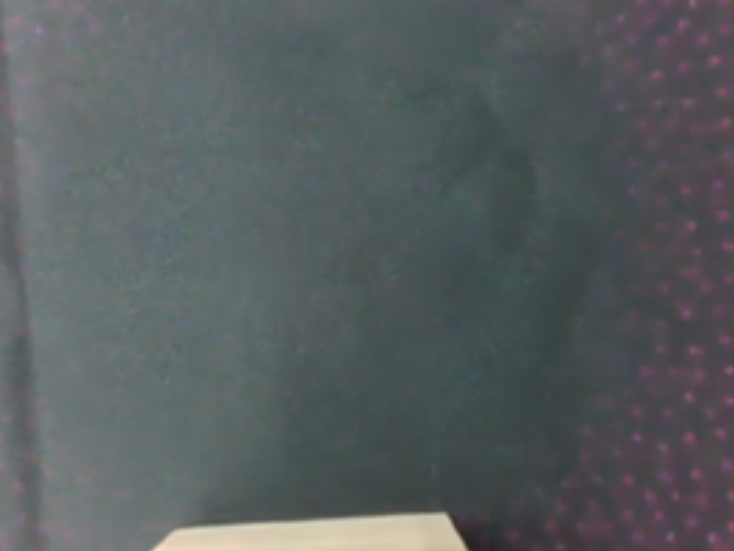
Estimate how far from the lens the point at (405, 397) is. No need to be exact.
28 cm
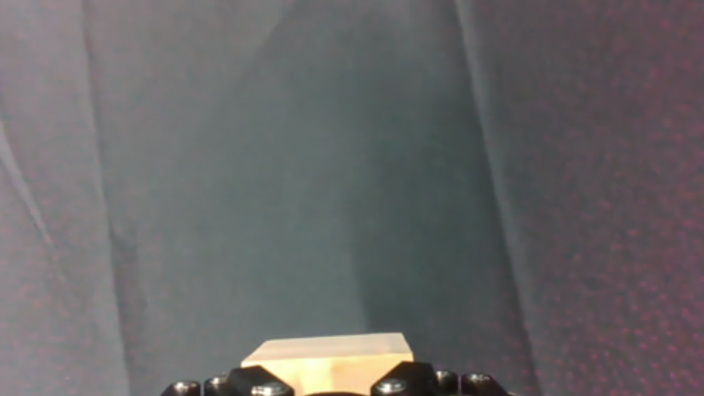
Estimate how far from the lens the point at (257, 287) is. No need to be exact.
34 cm
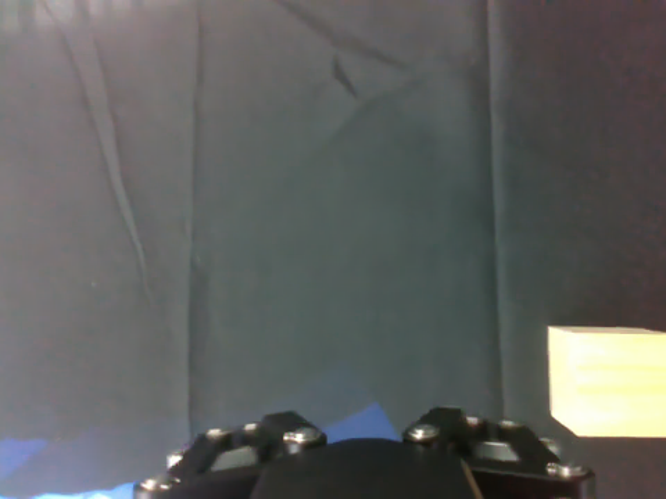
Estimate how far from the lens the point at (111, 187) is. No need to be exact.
45 cm
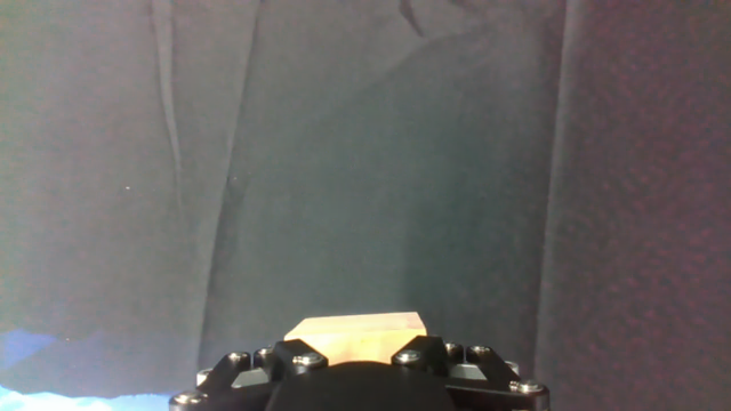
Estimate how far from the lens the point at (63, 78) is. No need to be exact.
36 cm
